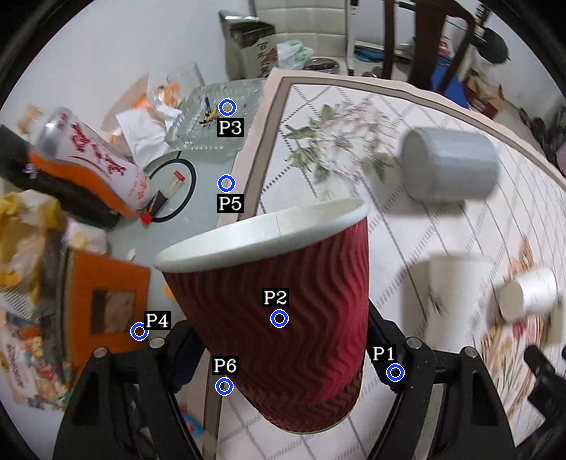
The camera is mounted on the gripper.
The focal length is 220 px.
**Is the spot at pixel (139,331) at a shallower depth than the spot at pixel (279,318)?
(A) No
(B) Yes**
A

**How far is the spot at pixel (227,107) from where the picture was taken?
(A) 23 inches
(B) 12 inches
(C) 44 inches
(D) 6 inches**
B

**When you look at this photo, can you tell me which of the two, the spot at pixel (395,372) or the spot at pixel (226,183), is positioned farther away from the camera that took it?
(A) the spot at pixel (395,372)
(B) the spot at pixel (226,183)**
B

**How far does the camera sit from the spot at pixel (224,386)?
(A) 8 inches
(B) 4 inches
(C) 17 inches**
A

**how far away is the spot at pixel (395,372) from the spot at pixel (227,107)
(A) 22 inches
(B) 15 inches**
B

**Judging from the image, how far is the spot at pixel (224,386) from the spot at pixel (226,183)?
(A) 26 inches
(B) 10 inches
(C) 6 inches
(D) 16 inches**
B

